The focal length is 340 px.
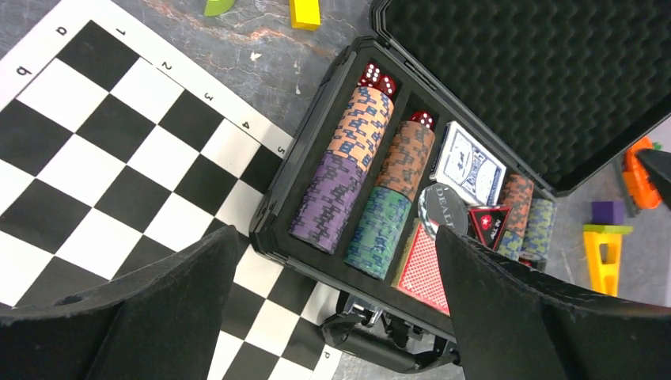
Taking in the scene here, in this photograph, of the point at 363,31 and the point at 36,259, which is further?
the point at 363,31

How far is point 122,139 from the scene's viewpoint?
0.248m

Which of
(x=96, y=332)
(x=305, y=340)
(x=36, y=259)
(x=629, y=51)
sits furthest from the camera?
(x=629, y=51)

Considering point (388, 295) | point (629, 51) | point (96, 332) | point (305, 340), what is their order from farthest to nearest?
point (629, 51) > point (305, 340) > point (388, 295) > point (96, 332)

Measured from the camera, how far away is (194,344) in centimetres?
10.3

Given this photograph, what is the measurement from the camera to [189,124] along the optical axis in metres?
0.271

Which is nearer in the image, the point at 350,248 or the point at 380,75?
the point at 350,248

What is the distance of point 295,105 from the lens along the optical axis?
31.9 centimetres

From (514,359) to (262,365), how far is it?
0.255m

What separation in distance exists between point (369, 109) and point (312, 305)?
182mm

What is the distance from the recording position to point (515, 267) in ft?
0.317

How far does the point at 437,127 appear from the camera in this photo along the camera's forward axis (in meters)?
0.332

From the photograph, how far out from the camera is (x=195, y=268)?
104 millimetres

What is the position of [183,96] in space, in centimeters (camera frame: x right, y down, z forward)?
(-12.5, -7.5, 27.0)

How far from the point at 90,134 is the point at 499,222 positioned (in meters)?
0.360

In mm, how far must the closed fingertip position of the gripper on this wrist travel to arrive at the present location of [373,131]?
143

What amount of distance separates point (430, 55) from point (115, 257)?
31.7cm

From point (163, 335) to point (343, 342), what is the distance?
9.55 inches

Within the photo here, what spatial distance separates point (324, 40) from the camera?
337mm

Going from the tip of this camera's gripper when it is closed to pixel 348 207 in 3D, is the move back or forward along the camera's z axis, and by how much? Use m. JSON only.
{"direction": "forward", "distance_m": 0.108}

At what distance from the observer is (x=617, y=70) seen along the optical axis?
352 millimetres

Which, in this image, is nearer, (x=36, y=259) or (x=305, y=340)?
(x=36, y=259)

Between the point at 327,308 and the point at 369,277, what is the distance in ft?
0.224

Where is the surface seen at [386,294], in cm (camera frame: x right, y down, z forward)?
(3.8, 8.6, 28.5)

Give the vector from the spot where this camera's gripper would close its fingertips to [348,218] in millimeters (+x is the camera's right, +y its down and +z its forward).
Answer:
(8, 3, 124)

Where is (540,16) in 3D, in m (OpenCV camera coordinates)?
(0.187, -0.163, 0.317)

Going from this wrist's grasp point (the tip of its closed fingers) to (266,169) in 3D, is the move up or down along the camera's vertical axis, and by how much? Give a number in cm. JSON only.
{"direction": "up", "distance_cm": 3.7}
